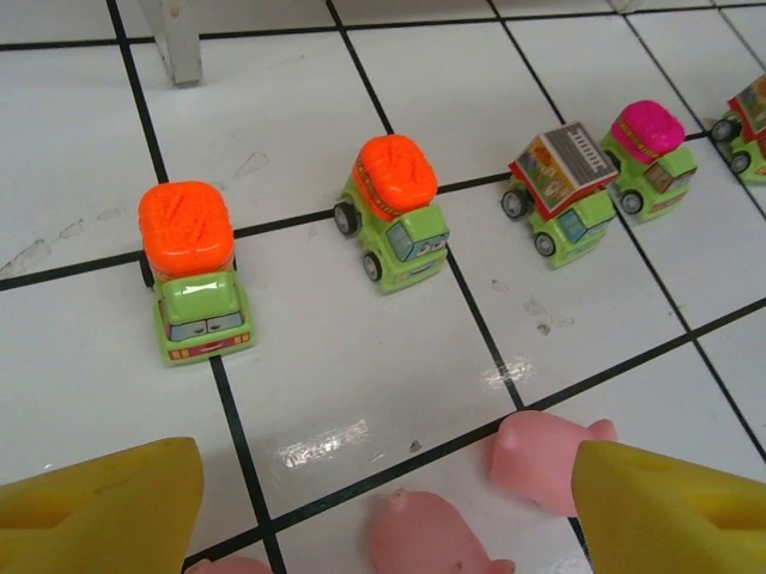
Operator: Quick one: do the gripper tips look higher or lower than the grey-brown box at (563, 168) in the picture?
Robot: In the picture, the gripper tips appear lower than the grey-brown box at (563, 168).
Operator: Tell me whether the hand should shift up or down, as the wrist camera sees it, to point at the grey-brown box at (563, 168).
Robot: It has to go up to point at the grey-brown box at (563, 168).
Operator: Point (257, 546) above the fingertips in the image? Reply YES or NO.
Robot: NO.
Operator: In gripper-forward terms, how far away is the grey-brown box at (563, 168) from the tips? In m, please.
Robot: 0.119 m in the pointing direction.
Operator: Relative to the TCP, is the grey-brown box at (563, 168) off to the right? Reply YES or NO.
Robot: YES
